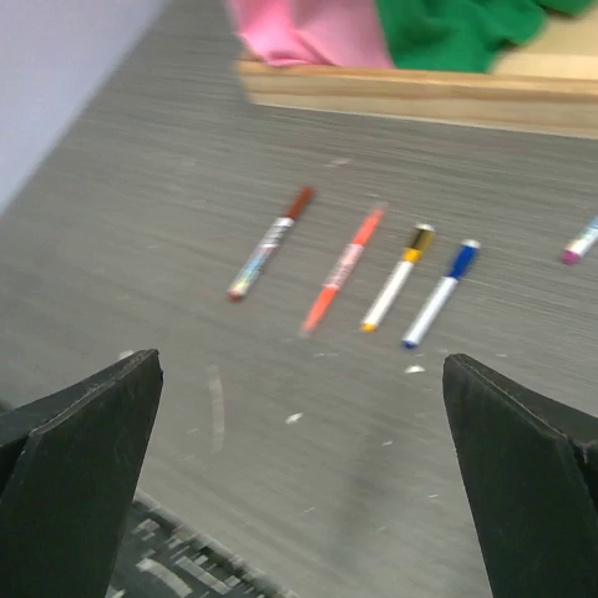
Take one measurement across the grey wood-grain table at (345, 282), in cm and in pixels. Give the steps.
Actual size ≈ 44.0 cm
Endpoints: (258, 566), (395, 120)
Size in pixels = √((395 − 258)² + (566 − 120)²) = 467 px
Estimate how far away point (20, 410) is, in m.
0.096
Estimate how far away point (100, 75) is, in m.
0.731
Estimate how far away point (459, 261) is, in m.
0.414
